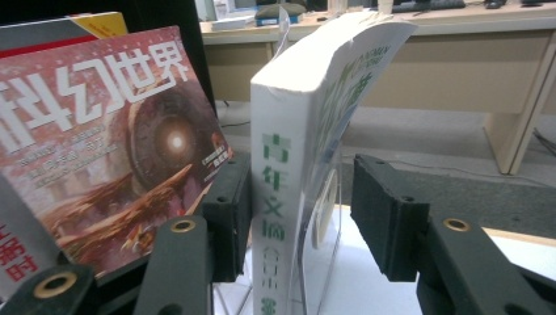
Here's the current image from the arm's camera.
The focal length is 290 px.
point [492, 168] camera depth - 57.8 inches
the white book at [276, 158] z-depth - 2.8 inches
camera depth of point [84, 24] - 10.4 inches
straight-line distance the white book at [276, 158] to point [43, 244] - 11.1 inches
